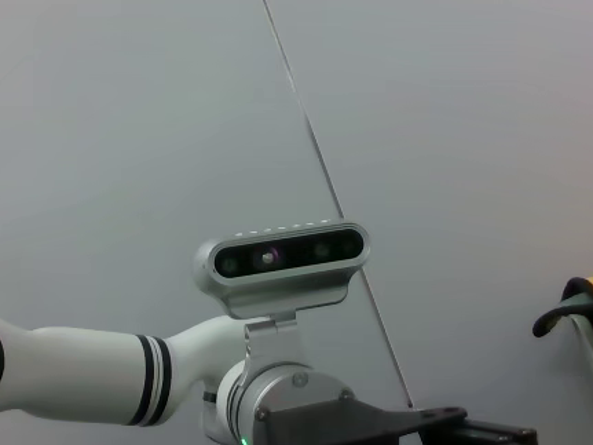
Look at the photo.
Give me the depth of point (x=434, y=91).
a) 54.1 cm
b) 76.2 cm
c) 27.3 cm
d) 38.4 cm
b

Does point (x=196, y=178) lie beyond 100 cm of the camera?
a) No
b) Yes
a

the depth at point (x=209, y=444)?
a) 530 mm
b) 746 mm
b

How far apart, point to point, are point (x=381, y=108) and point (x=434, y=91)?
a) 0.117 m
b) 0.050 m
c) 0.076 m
b

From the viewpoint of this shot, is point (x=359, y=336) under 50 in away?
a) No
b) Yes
b

